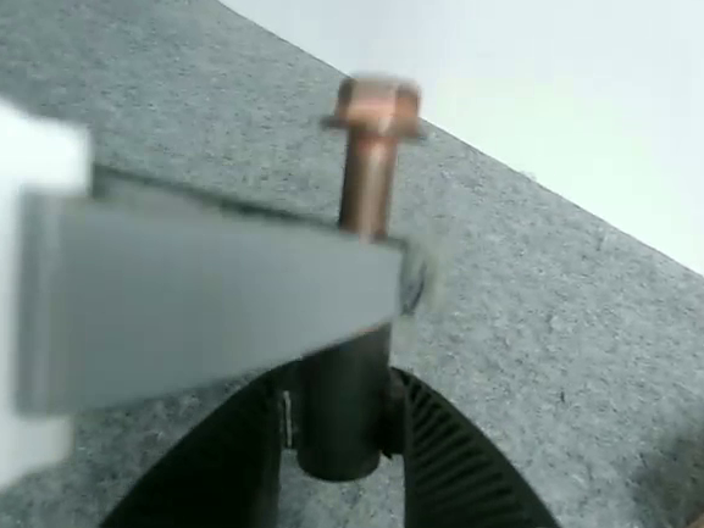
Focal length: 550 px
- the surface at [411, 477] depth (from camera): 9 centimetres
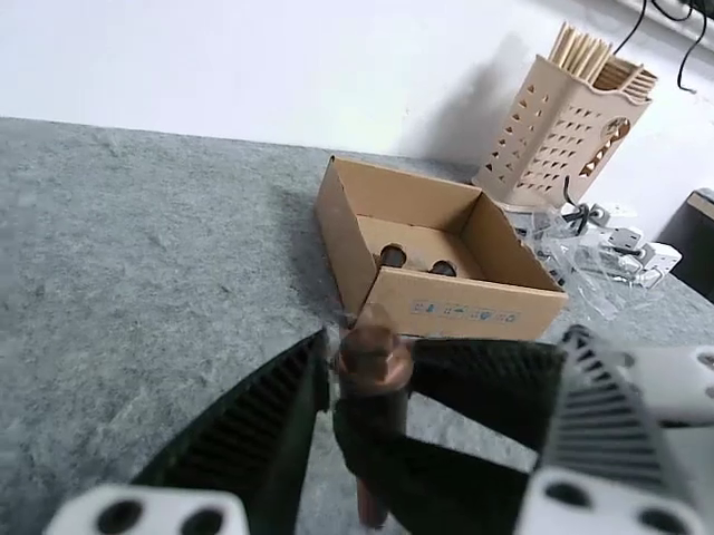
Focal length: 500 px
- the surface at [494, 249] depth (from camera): 44 centimetres
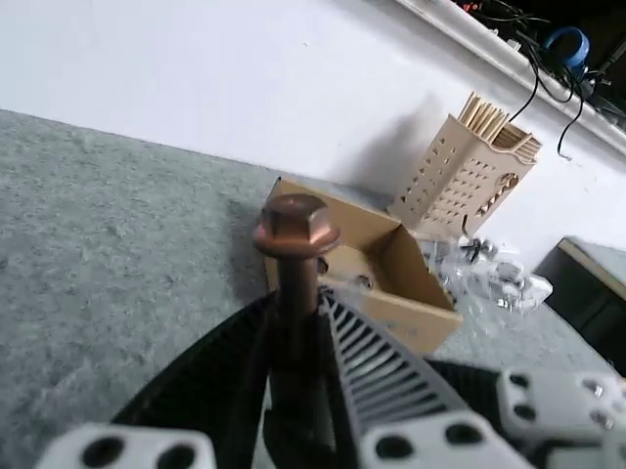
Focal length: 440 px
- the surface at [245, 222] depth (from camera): 42 centimetres
